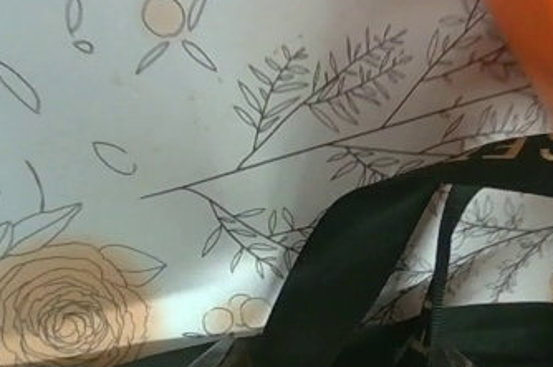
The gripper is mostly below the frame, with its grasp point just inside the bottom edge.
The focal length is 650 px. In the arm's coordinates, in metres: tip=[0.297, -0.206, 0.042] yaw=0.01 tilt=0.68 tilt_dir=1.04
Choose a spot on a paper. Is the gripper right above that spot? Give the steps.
Paper: pixel (98, 91)
Spot straight below the gripper: (303, 319)
Error right in the picture ≈ -0.044 m
Error up in the picture ≈ 0.058 m
Picture right, in the arm's axes = (cos(yaw), sin(yaw)) = (cos(0.01), sin(0.01)) = (1.000, 0.010)
Picture up, in the arm's axes = (-sin(yaw), cos(yaw)) = (-0.010, 1.000)
Move = error right * picture right + error up * picture up = -0.044 * (1.000, 0.010) + 0.058 * (-0.010, 1.000) = (-0.045, 0.058) m
Target = tip + move = (0.297, -0.206) + (-0.045, 0.058) = (0.252, -0.148) m
Distance to move = sqrt((-0.045)^2 + 0.058^2) = 0.073 m
Lined up (within 0.02 m)? 0.073 >= 0.02, so no
